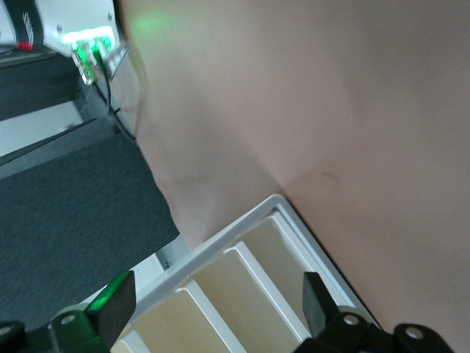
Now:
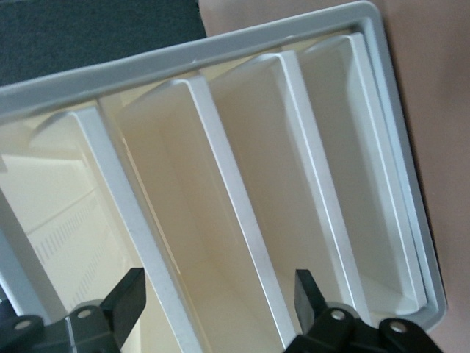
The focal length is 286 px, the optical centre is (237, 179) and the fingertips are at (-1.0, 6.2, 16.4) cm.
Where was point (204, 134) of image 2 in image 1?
[205, 319]
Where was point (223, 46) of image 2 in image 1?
[201, 259]
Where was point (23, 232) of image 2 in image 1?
out of view
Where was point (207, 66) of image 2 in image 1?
[194, 273]
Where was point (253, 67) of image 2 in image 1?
[221, 258]
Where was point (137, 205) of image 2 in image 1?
out of view
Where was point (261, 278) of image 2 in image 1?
out of view
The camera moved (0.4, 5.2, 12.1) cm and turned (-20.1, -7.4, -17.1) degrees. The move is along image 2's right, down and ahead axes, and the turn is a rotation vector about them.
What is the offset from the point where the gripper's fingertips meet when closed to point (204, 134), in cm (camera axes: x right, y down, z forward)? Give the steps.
Match in image 1: (205, 319)
Lens distortion: small
With the camera's turn undone = (205, 319) rotated by (20.1, 7.4, 17.1) degrees = (222, 201)
Disparity in y = 201 - 134 = 67 px
Pixels from centre = 201 - 179 = 22 px
Depth = (focal length * move down - pixels from centre * move ahead) / disparity = (286 * 5.2 - 22 * 12.1) / 67 = (1487.2 - 266.2) / 67 = 1221 / 67 = 18.2 cm
Right of the camera = (x - centre x) * depth / focal length = (204 - 237) * 18.2 / 286 = -2.1 cm
Down from the camera = (y - centre y) * depth / focal length = (134 - 179) * 18.2 / 286 = -2.9 cm
Offset = (right, down, depth) - fingertips = (-2.1, -2.9, 18.2) - (-1.0, 6.2, 16.4) = (-1.1, -9.1, 1.8) cm
Between the fingers? no
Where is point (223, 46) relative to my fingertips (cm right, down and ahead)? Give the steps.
Match in image 1: (201, 259)
Lens distortion: small
With the camera's turn undone = (201, 259) rotated by (20.1, 7.4, 17.1) degrees = (232, 150)
Disparity in y = 150 - 46 = 104 px
Pixels from centre = 150 - 179 = -29 px
Depth = (focal length * move down - pixels from centre * move ahead) / disparity = (286 * 5.2 - (-29) * 12.1) / 104 = (1487.2 - (-350.9)) / 104 = 1838.1 / 104 = 17.7 cm
Right of the camera = (x - centre x) * depth / focal length = (223 - 237) * 17.7 / 286 = -0.9 cm
Down from the camera = (y - centre y) * depth / focal length = (46 - 179) * 17.7 / 286 = -8.2 cm
Offset = (right, down, depth) - fingertips = (-0.9, -8.2, 17.7) - (-1.0, 6.2, 16.4) = (0.1, -14.4, 1.3) cm
Between the fingers? no
